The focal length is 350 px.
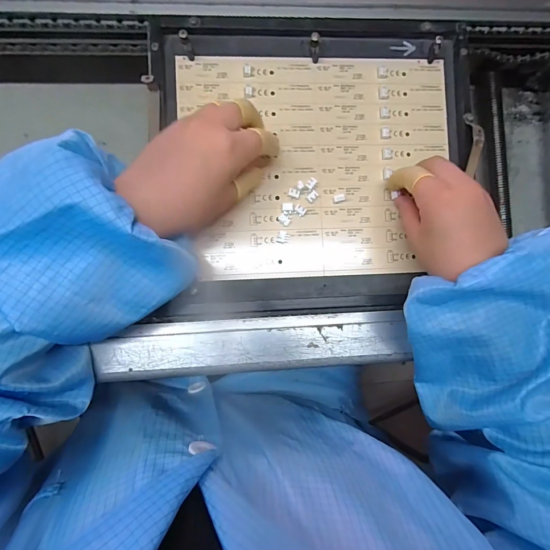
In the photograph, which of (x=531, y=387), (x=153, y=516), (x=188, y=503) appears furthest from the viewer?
(x=531, y=387)

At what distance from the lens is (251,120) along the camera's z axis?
278mm

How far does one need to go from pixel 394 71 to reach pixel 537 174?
269mm

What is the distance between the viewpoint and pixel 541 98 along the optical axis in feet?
1.517

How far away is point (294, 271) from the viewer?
333 mm

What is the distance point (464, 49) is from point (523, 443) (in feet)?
1.178

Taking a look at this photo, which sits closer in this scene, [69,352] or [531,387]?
[531,387]

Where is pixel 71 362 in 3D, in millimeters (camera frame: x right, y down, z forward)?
(-162, 70, 284)

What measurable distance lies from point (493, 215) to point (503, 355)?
0.107 m

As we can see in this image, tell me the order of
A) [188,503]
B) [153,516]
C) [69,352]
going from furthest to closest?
[69,352] > [188,503] > [153,516]

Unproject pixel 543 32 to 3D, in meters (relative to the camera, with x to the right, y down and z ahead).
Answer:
(0.277, -0.248, 0.362)

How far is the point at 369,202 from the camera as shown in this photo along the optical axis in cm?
34.0

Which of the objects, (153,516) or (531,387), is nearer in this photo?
(153,516)

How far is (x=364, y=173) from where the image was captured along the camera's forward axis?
34.1cm

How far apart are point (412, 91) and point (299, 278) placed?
8.47 inches

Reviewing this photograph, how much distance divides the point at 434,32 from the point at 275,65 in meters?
0.154

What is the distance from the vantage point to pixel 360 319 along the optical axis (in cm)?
32.4

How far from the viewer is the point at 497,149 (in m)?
0.427

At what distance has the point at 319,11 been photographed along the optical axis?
336mm

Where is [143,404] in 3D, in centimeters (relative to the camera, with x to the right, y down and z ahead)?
(-12.4, 12.3, 33.1)

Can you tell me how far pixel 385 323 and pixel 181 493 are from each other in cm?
21.7

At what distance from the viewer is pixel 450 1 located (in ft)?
1.114

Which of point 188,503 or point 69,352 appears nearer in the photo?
point 188,503
